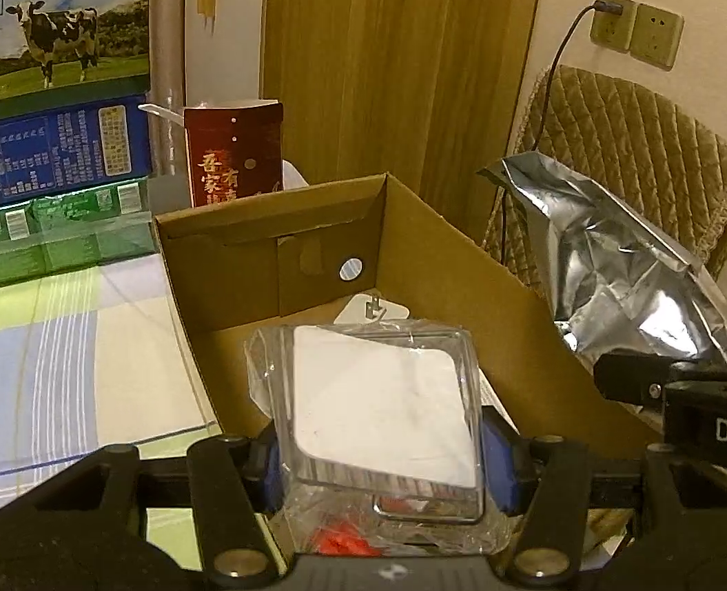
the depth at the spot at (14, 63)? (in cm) Somewhere near 36 cm.
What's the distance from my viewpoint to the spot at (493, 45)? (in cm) I'd say 80 cm.
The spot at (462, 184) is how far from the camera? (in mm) It's roughly 956 mm from the lens.
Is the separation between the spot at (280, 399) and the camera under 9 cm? Nope.
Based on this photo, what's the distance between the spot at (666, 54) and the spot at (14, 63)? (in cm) Around 80 cm.
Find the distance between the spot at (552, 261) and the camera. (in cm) Approximately 20 cm.
